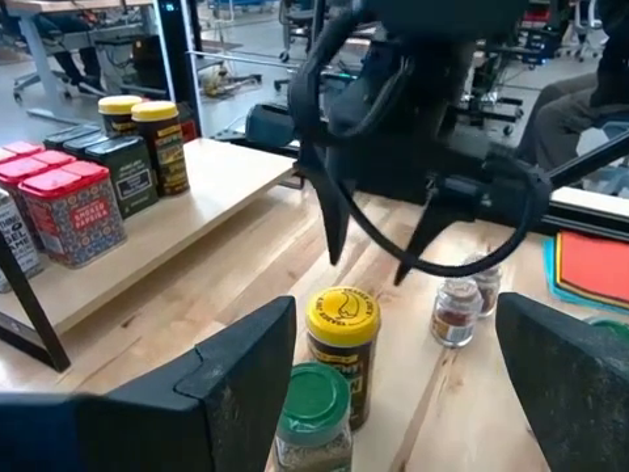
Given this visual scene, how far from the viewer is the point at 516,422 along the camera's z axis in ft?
1.057

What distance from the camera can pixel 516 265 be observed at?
495 millimetres

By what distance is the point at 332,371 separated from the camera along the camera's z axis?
0.782 ft

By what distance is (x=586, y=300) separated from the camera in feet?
1.414

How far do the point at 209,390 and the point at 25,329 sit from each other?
394 mm

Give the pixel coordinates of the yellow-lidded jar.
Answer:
[341,328]

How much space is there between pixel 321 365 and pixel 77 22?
410.1cm

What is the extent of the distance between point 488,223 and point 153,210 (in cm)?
43.8

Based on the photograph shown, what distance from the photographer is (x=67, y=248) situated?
0.414 m

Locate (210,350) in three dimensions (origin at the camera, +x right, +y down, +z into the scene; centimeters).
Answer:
(-1.8, 2.0, 7.5)

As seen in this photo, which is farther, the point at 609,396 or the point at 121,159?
the point at 121,159

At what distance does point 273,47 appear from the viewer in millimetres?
4072

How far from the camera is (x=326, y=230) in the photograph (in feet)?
0.923

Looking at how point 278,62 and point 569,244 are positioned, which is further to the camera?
point 278,62

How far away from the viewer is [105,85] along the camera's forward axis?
3.563 m

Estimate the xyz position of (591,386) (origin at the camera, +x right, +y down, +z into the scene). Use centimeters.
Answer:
(4.5, 2.5, 6.5)

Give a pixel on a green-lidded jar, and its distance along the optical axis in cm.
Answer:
(312,409), 21.8 cm

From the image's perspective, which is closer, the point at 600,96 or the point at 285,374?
the point at 285,374

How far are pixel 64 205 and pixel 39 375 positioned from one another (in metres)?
0.148
